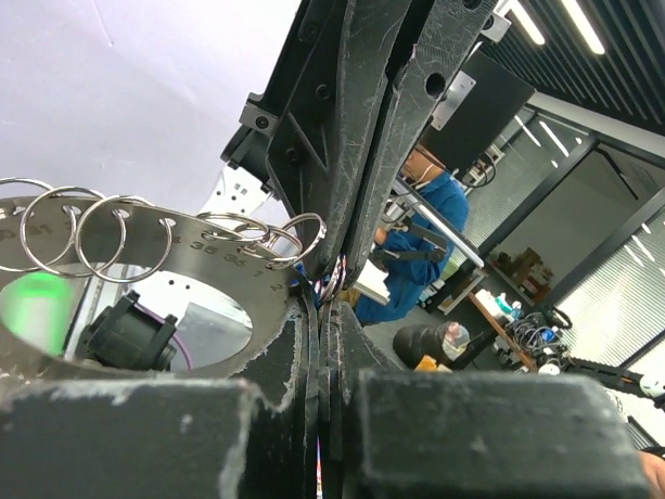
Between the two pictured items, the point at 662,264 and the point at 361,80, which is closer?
the point at 361,80

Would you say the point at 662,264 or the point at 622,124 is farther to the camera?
the point at 622,124

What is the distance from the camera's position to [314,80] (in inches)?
6.67

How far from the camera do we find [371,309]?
1646mm

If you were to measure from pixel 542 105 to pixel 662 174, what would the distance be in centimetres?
145.3

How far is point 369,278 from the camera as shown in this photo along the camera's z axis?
1.47 metres

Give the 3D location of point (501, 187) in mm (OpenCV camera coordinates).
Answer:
(1951, -718, 4916)

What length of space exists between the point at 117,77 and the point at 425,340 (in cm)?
309.0

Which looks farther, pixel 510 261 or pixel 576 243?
pixel 510 261

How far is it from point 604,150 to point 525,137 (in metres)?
0.86

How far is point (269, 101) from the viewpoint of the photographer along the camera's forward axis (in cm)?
19.1

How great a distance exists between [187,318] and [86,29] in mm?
451

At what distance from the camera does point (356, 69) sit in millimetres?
144

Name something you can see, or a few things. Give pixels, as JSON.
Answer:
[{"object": "keyring", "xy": [320, 222]}]

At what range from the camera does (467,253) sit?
906 mm

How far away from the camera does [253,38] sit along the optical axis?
62.5cm

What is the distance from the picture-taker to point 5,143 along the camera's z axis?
0.60 m

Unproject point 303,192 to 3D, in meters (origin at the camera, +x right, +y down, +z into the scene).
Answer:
(-0.012, -0.023, 0.171)
